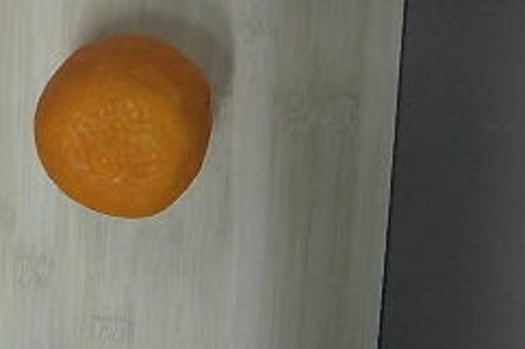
Edge to edge, the orange located at x=122, y=124 spans 6.9 cm.
